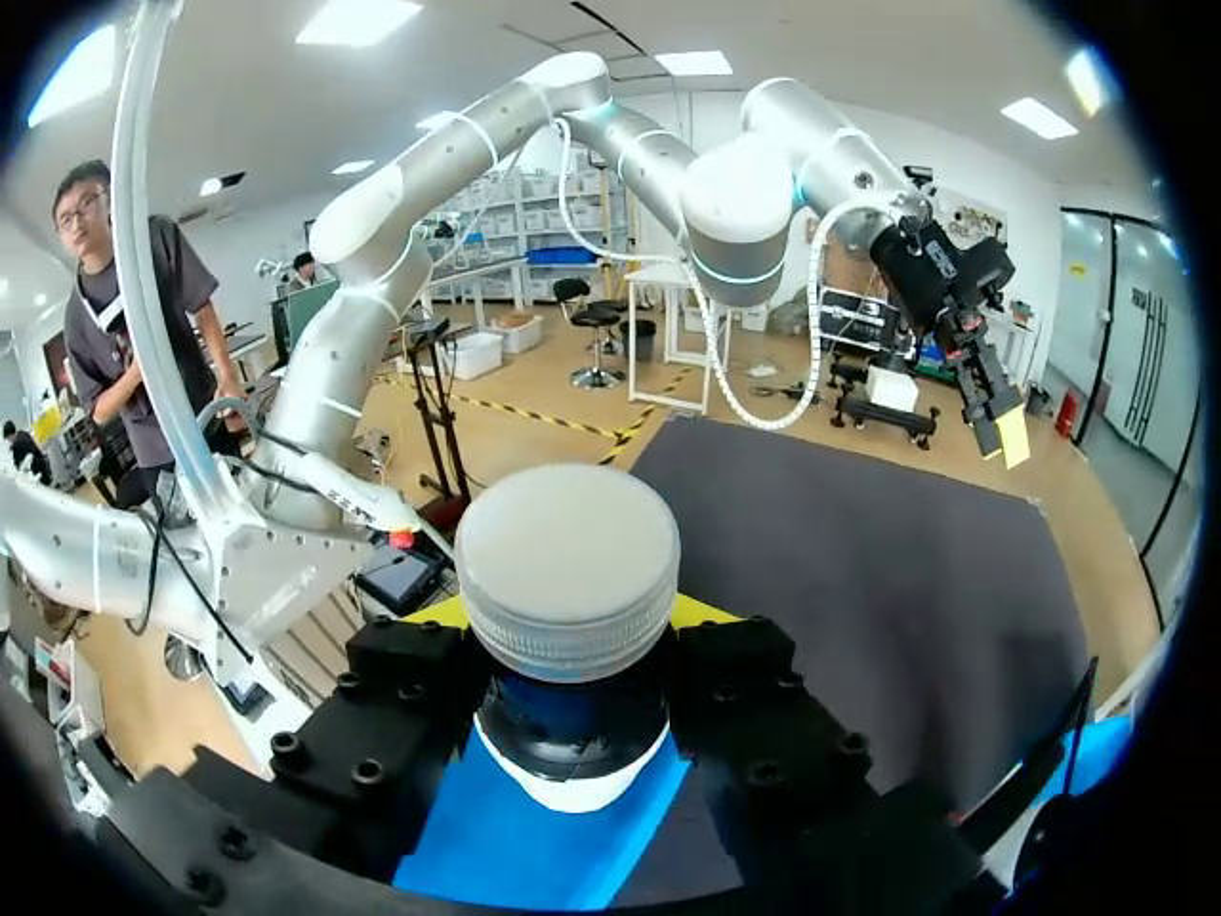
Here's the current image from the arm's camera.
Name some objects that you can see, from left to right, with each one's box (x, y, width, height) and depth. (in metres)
1. white table: [420, 256, 112, 74]; 3.128 m
2. white storage shelf: [437, 147, 191, 155]; 4.084 m
3. white storage box: [441, 332, 63, 48]; 2.669 m
4. white storage box: [492, 315, 52, 40]; 3.026 m
5. black office chair: [553, 279, 73, 110]; 2.407 m
6. white storage box: [570, 204, 33, 25]; 3.754 m
7. black trash bin: [620, 319, 36, 44]; 2.691 m
8. white table: [626, 263, 107, 151]; 1.930 m
9. white storage box: [740, 303, 29, 29]; 3.463 m
10. white storage box: [866, 366, 54, 46]; 1.811 m

